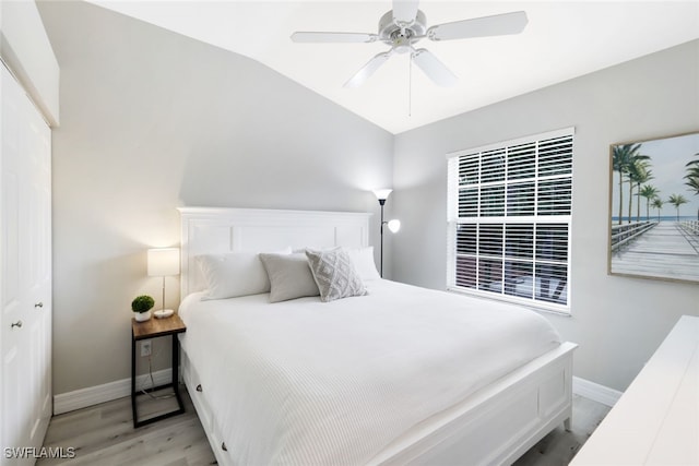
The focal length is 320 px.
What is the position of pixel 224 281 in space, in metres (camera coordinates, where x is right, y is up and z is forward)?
(-0.96, -0.37, 2.48)

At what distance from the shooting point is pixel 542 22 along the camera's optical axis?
2.16 m

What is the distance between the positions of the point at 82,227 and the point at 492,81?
3508mm

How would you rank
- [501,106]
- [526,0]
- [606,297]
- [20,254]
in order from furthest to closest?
[501,106]
[606,297]
[526,0]
[20,254]

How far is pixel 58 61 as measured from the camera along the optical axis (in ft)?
7.45

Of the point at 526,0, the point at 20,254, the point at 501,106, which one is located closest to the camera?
the point at 20,254

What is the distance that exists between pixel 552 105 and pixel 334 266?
2.29 m

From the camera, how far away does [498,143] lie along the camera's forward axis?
10.2ft

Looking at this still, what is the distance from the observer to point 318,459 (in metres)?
1.00

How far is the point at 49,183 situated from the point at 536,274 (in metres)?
3.89

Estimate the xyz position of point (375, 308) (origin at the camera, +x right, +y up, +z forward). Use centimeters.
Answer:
(17, -51, 217)

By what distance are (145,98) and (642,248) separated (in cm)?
391

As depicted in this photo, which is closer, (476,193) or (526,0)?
(526,0)

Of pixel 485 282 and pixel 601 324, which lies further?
pixel 485 282

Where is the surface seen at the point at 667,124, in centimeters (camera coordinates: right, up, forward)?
(215, 73, 217)

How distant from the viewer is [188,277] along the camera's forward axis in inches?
108

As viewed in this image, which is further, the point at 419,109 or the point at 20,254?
the point at 419,109

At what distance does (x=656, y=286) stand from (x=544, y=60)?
1834 millimetres

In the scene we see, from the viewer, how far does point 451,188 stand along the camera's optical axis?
11.8ft

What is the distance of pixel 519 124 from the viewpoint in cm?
296

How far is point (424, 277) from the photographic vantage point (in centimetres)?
385

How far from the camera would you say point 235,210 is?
9.61 ft

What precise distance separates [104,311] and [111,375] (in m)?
0.52
